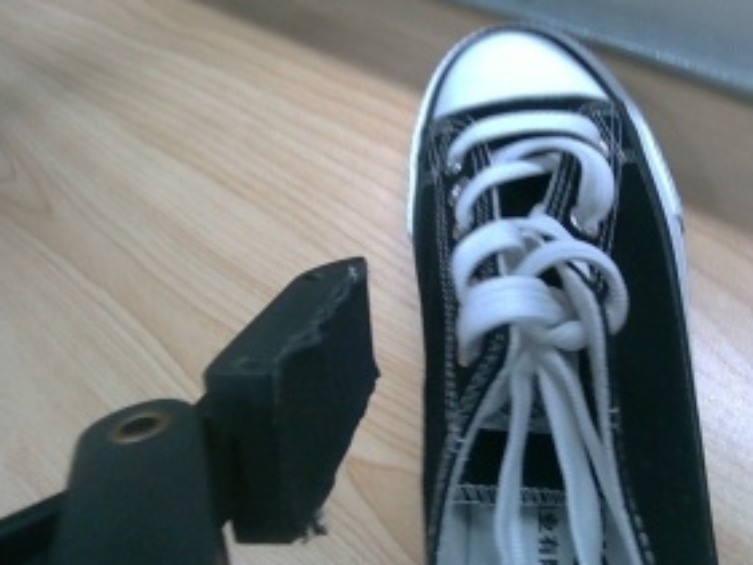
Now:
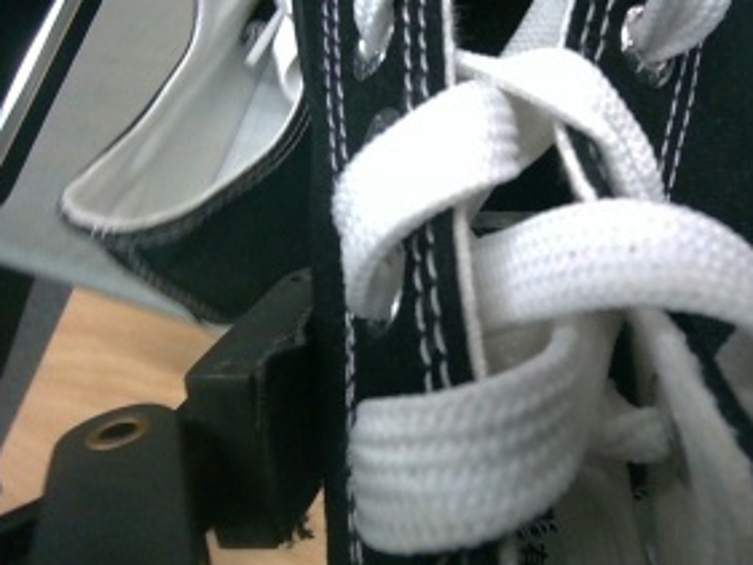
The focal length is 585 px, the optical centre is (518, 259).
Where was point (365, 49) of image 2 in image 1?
moved
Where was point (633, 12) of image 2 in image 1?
moved
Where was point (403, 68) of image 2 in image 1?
moved
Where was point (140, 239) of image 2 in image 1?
out of view
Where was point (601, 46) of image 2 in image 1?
moved
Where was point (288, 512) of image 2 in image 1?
on the gripper
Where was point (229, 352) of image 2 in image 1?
on the gripper
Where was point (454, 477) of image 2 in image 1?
out of view
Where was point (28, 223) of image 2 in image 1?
out of view
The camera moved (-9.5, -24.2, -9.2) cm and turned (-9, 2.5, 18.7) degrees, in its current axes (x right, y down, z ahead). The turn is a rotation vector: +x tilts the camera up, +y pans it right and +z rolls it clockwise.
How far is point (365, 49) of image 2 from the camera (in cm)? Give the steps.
Match in image 1: it moved, so can't triangulate
Estimated depth ≈ 6.1 cm
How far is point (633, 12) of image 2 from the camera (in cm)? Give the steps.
Match in image 1: it moved, so can't triangulate
Estimated depth ≈ 6.6 cm
